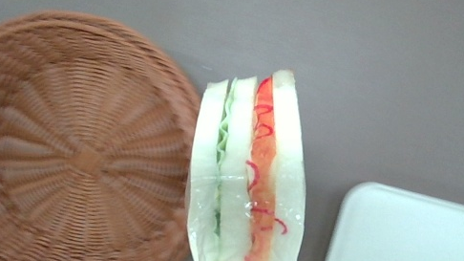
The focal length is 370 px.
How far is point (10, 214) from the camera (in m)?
0.419
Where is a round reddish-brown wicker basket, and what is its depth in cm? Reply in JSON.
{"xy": [67, 156], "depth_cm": 41.2}
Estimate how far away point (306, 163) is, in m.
0.431
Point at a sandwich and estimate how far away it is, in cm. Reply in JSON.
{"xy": [246, 213], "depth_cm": 14.2}
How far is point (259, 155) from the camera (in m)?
0.151
